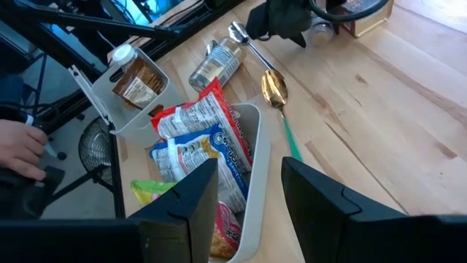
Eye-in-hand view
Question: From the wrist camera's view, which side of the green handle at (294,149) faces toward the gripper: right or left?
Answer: left

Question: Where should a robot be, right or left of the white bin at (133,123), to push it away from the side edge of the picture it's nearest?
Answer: left

